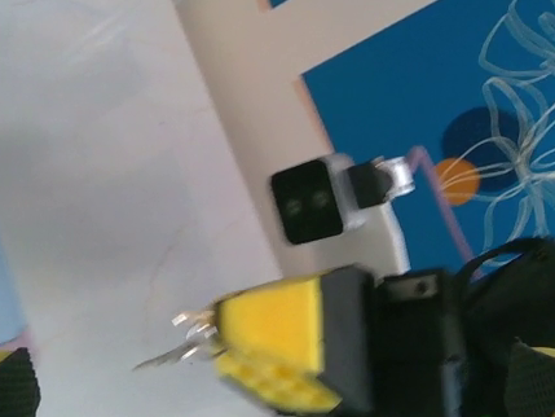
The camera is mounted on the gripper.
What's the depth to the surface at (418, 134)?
Roughly 696 mm from the viewpoint.

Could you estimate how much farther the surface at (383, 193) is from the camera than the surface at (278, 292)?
Looks like 69 mm.

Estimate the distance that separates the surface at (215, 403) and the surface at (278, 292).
Close to 338 mm.

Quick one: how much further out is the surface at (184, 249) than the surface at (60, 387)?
It's 197 mm farther away.

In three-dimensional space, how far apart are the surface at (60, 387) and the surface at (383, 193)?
Estimated: 255 mm.

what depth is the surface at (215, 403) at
It's 489 mm away.

